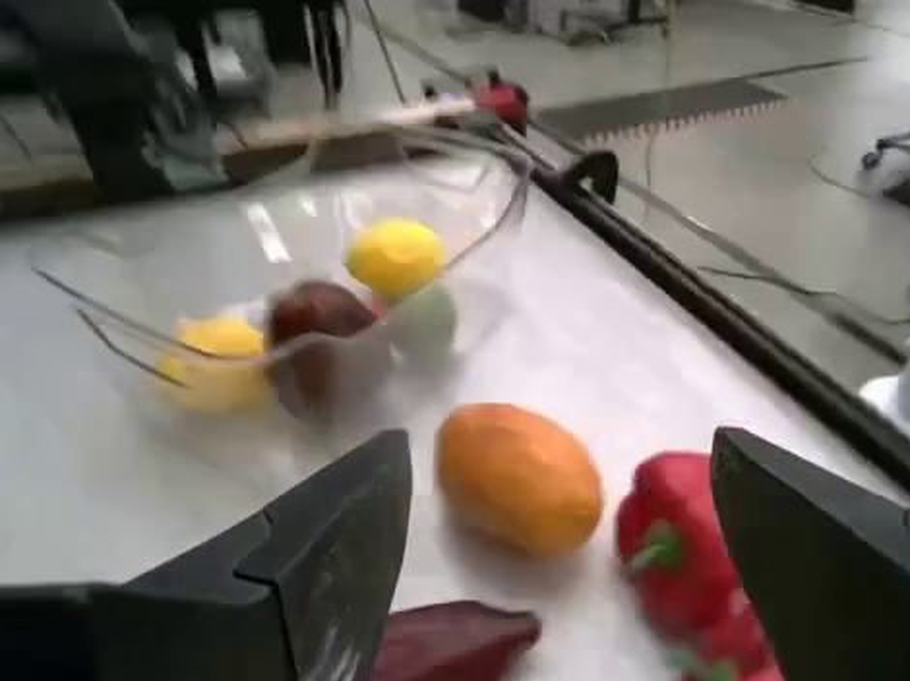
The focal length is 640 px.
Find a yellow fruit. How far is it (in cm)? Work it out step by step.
Location: (515, 467)
Edge pixels: (438, 437), (598, 515)
Apparent size = √((598 − 438)² + (515 − 437)²) = 178 px
Real size ≈ 8.1 cm
Depth = focal length × real size / apparent size = 640 × 8.1 / 178 = 29.1 cm
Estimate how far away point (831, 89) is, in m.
3.705
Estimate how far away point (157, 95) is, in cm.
55.2
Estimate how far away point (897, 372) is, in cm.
178.1
